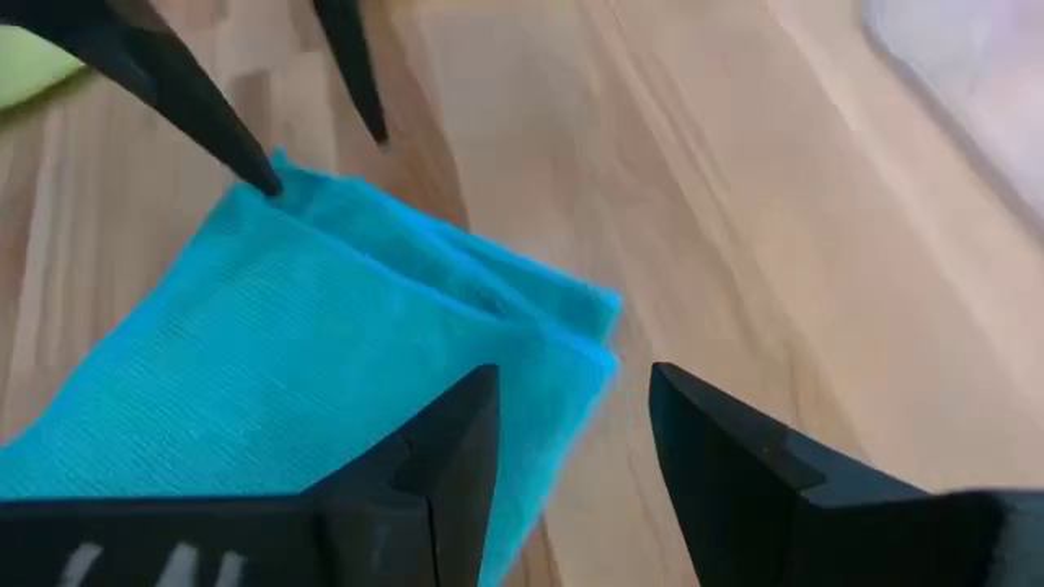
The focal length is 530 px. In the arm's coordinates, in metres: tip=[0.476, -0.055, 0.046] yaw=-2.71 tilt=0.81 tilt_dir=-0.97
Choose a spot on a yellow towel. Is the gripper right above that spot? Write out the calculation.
Yellow towel: pixel (38, 64)
Where the gripper would land: (593, 431)
Offset right in the picture ≈ -0.244 m
Offset up in the picture ≈ 0.168 m
Picture right, in the arm's axes = (cos(yaw), sin(yaw)) = (cos(-2.71), sin(-2.71)) = (-0.908, -0.418)
Picture up, in the arm's axes = (-sin(yaw), cos(yaw)) = (0.418, -0.908)
Move = offset right × picture right + offset up × picture up = -0.244 × (-0.908, -0.418) + 0.168 × (0.418, -0.908) = (0.292, -0.051) m
New position = tip + move = (0.476, -0.055) + (0.292, -0.051) = (0.768, -0.106) m
Distance to move = √(0.292² + (-0.051)²) = 0.296 m
Lined up (within 0.02 m)? 0.296 ≥ 0.02, so no
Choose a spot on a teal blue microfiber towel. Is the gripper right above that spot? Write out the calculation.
Teal blue microfiber towel: pixel (331, 304)
Where the gripper would land: (593, 431)
Offset right in the picture ≈ -0.086 m
Offset up in the picture ≈ 0.044 m
Picture right, in the arm's axes = (cos(yaw), sin(yaw)) = (cos(-2.71), sin(-2.71)) = (-0.908, -0.418)
Picture up, in the arm's axes = (-sin(yaw), cos(yaw)) = (0.418, -0.908)
Move = offset right × picture right + offset up × picture up = -0.086 × (-0.908, -0.418) + 0.044 × (0.418, -0.908) = (0.096, -0.004) m
New position = tip + move = (0.476, -0.055) + (0.096, -0.004) = (0.572, -0.059) m
Distance to move = √(0.096² + (-0.004)²) = 0.096 m
Lined up (within 0.02 m)? 0.096 ≥ 0.02, so no
